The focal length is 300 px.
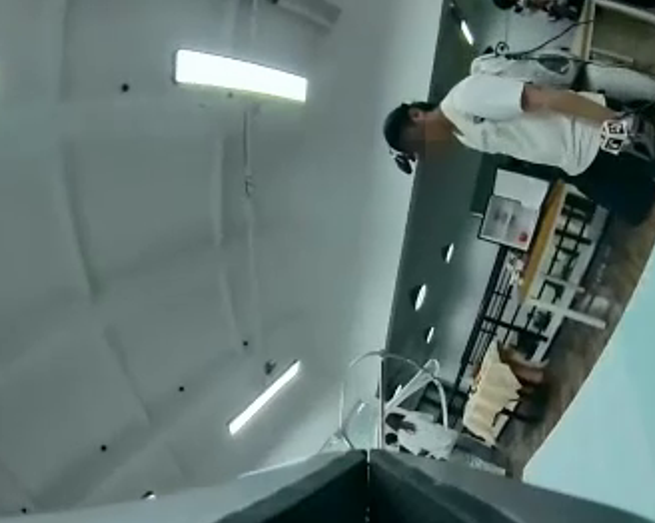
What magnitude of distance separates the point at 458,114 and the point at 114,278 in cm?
282.1

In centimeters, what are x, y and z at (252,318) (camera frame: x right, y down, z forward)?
(-99.9, 73.5, 392.4)

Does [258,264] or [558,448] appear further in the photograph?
[258,264]

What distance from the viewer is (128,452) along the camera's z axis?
258.0 centimetres

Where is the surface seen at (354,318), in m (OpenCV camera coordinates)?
(0.397, 0.850, 4.447)

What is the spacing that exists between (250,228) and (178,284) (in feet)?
3.58

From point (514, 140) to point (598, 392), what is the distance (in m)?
0.96

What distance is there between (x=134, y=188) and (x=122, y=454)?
8.675 feet

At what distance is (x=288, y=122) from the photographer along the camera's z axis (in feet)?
11.30

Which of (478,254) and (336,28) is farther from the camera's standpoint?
(478,254)

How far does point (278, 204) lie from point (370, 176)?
1.17 meters

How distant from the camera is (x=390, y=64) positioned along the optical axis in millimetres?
3034

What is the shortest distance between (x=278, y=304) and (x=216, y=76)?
9.940ft

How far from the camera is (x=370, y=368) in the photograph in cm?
457.8

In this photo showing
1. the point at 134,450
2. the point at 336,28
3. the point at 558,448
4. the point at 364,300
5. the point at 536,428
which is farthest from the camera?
the point at 364,300

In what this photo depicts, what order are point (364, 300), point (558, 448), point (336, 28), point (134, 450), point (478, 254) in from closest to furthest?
point (558, 448) → point (134, 450) → point (336, 28) → point (364, 300) → point (478, 254)

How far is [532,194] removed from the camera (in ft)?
6.03

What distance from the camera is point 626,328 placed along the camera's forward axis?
0.39 m

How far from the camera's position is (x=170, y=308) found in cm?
296.4

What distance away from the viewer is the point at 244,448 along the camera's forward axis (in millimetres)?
3918

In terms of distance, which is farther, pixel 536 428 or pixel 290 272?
pixel 290 272

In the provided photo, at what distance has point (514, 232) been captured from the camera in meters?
2.21

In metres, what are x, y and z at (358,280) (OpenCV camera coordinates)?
(0.428, 0.260, 4.189)
